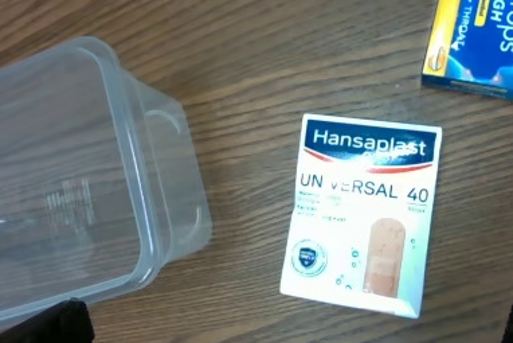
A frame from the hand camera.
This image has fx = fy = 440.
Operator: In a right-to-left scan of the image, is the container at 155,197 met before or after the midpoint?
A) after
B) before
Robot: A
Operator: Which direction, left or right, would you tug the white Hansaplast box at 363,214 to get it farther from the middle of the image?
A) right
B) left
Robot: A
